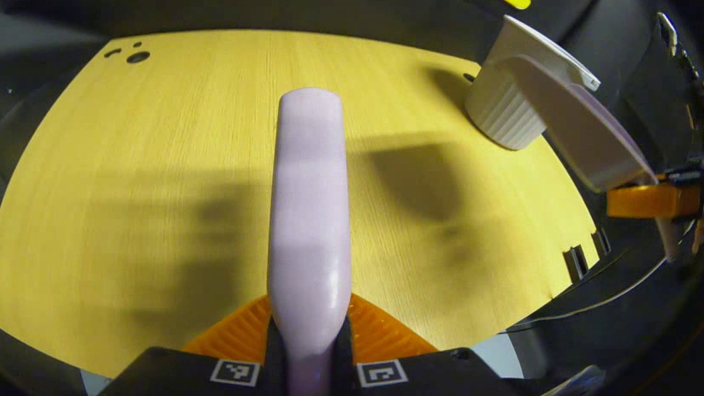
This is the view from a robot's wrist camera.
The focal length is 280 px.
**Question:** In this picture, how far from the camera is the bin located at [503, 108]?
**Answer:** Approx. 16.1 inches.

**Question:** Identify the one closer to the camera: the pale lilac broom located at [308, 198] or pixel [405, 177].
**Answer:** The pale lilac broom located at [308, 198].

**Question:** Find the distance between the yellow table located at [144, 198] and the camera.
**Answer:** Approx. 9.8 inches.

